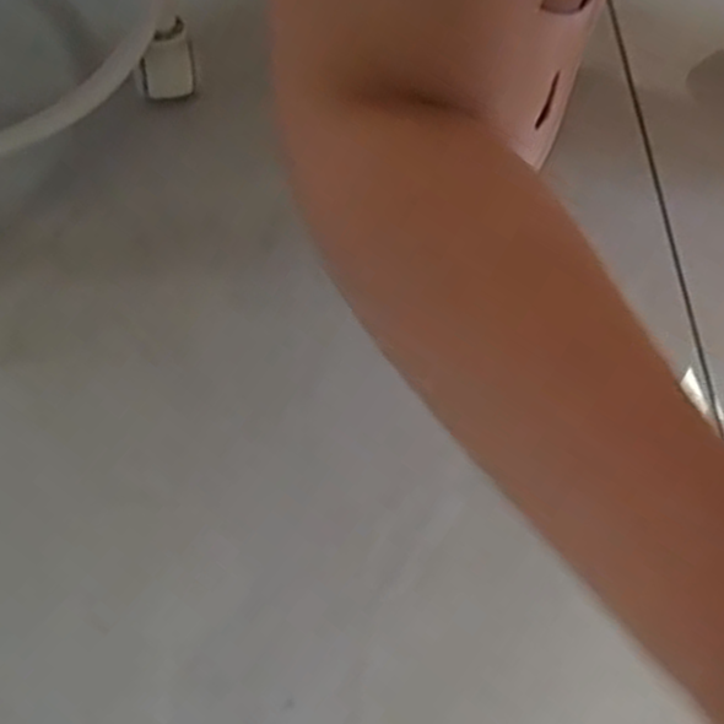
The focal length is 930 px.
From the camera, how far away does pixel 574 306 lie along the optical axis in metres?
0.284

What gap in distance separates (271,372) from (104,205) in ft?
0.501

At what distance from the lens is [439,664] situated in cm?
46.4

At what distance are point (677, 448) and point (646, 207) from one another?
0.366m

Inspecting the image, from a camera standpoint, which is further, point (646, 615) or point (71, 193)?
point (71, 193)

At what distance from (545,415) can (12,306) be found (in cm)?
34.9

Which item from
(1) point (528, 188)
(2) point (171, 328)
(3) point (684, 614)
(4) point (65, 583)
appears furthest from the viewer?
(2) point (171, 328)

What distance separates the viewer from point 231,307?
0.541 m

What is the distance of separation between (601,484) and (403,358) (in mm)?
66

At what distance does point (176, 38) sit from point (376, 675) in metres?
0.397

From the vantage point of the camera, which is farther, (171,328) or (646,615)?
(171,328)

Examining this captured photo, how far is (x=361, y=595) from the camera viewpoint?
1.549 ft

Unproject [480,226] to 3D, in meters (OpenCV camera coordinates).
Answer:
(0.035, -0.041, 0.280)

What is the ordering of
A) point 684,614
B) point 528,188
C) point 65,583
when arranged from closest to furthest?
point 684,614, point 528,188, point 65,583

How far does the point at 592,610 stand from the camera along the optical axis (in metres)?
0.474

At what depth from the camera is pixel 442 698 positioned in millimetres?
457

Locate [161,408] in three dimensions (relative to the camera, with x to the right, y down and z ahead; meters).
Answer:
(-0.112, 0.025, 0.510)

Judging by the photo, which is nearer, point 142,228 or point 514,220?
point 514,220

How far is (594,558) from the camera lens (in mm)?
265

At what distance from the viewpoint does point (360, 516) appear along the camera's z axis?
1.594 feet

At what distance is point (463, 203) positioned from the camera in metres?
0.277

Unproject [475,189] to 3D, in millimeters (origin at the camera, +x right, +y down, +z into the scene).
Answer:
(33, -51, 277)

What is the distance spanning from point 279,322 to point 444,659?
7.90 inches
